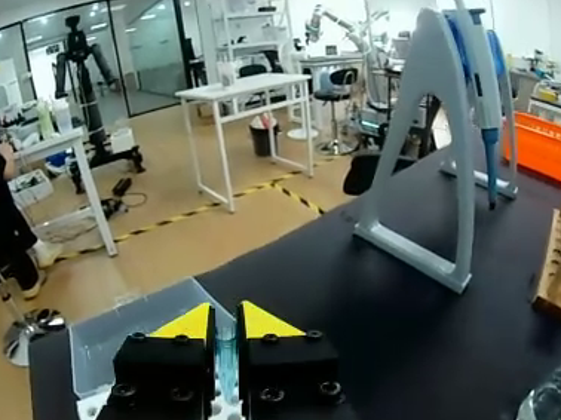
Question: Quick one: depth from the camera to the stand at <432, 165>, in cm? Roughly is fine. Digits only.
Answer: 58

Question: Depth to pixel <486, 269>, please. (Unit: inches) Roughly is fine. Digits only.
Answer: 13

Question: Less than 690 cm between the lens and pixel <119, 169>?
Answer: yep

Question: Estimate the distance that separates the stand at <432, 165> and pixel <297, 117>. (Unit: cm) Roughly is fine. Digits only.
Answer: 323

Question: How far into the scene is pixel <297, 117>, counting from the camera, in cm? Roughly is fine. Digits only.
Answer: 365

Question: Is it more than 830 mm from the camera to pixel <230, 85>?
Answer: yep

